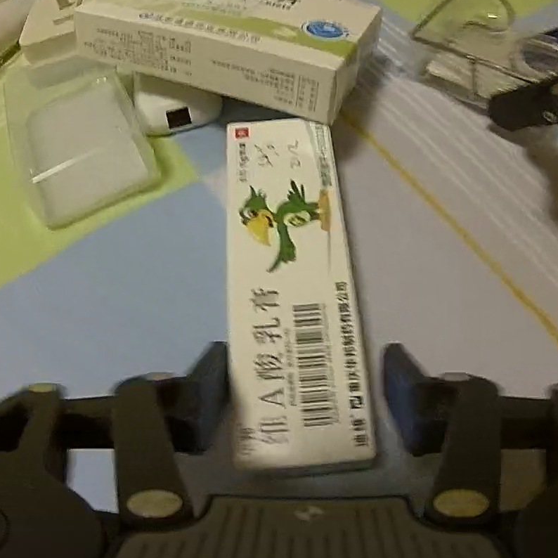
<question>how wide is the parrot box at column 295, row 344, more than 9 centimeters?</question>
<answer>No.</answer>
